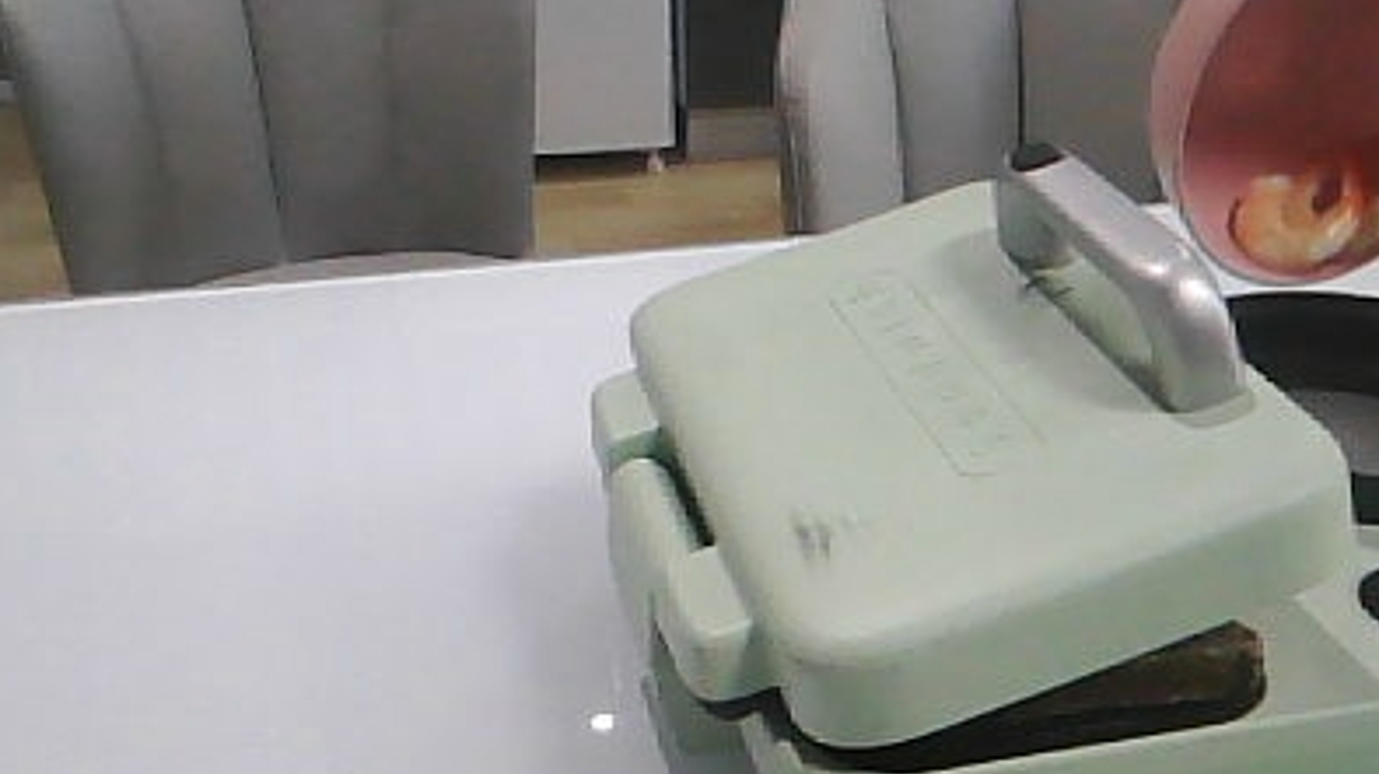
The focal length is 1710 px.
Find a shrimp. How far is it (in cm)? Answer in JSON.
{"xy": [1317, 215], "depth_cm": 61.9}
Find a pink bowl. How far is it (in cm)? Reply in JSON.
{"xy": [1296, 64], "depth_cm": 60.3}
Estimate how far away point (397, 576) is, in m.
0.65
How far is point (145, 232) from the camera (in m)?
1.60
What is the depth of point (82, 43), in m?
1.51
